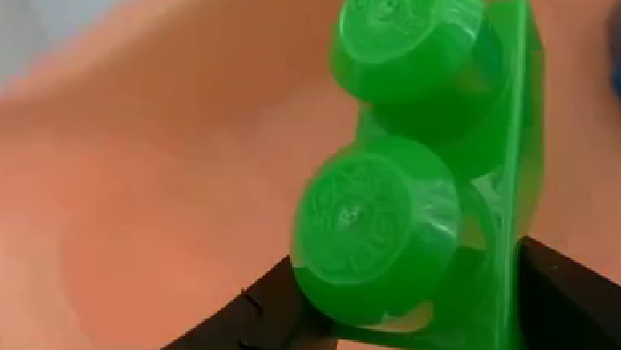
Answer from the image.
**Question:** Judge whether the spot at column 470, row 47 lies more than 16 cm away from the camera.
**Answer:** Nope.

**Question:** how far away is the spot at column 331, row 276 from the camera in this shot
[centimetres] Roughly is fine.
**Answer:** 7 cm.

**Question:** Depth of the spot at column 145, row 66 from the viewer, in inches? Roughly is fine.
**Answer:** 7 in.

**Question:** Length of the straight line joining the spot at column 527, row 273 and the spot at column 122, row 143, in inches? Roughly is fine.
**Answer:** 5 in.

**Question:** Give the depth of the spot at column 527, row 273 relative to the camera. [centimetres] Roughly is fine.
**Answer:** 8 cm.

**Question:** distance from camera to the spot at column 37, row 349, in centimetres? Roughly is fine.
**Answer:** 19 cm.

